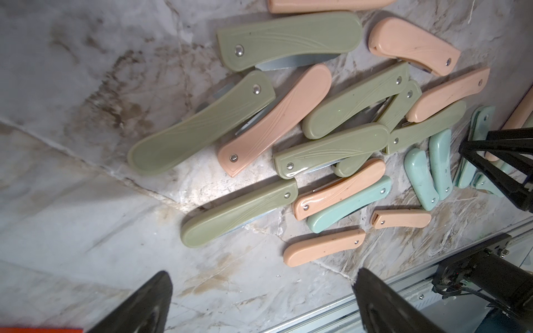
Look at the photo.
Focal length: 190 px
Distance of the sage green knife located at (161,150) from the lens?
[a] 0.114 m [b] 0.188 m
a
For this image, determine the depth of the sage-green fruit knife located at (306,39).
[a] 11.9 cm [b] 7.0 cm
a
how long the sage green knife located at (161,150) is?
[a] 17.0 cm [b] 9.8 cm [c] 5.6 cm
b
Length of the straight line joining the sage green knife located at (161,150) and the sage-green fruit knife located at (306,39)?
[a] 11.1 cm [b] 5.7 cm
a
